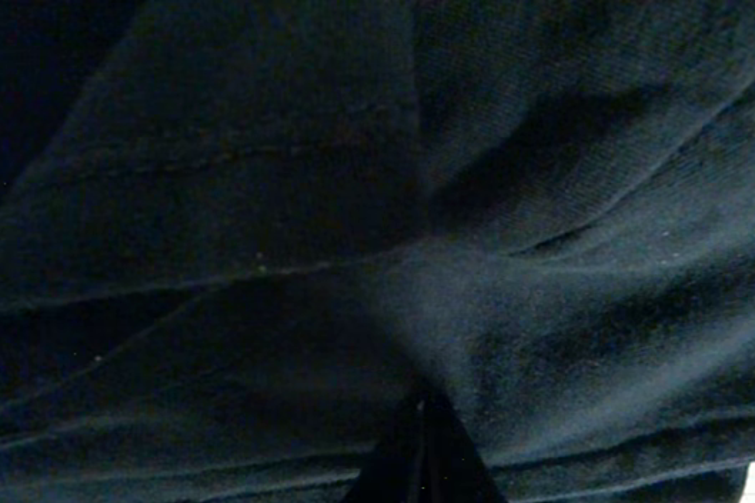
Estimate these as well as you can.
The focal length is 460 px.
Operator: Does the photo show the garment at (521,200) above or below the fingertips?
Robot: above
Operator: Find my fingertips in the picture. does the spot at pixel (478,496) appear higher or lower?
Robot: lower
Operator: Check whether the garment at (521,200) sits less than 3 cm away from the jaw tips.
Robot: no
